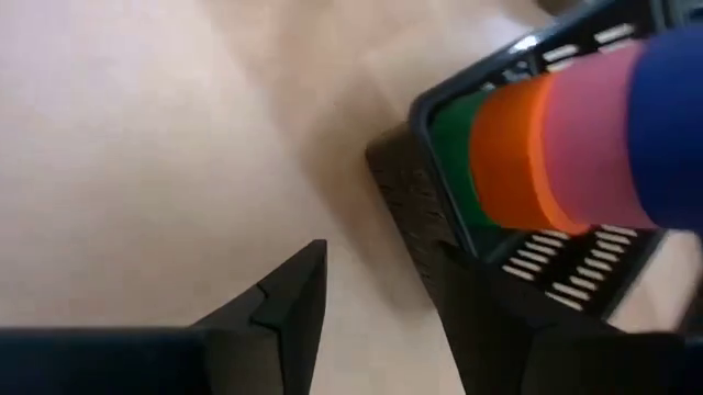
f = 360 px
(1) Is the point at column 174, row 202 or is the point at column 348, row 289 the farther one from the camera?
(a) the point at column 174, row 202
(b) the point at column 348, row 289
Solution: (b)
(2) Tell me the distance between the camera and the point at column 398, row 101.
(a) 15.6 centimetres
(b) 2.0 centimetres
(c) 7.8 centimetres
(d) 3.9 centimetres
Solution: (a)
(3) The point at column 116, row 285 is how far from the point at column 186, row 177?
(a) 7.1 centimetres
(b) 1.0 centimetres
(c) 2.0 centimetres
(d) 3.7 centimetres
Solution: (d)
